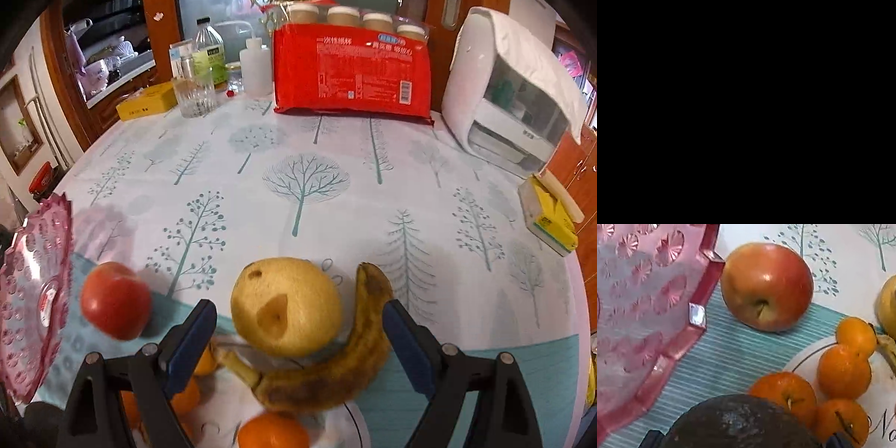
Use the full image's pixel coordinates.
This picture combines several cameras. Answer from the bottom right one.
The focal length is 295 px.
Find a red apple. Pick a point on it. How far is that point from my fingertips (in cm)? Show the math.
Where the fingertips would meet: pixel (742, 438), depth ≈ 13.1 cm
Red apple: pixel (766, 286), depth ≈ 18.4 cm
Ahead = object depth − fingertip depth = 18.4 − 13.1 = 5.3 cm
Right of the fingertips ≈ 1.6 cm
Down from the fingertips ≈ -8.3 cm
Straight-line distance = √(ahead² + right² + down²) = √(5.3² + 1.6² + (-8.3)²) = 10.0 cm
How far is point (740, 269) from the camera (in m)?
0.187
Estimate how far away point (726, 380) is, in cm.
20.6
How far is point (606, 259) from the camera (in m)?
0.218
